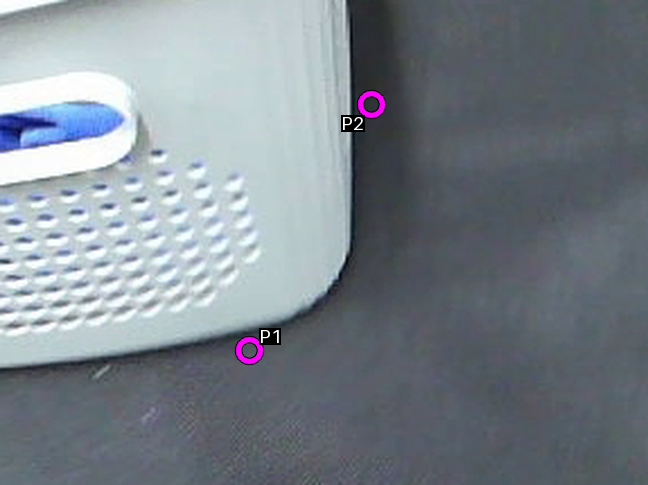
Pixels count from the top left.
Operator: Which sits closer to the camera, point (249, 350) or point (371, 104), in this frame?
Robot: point (249, 350)
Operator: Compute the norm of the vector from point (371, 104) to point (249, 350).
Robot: 13.4 cm
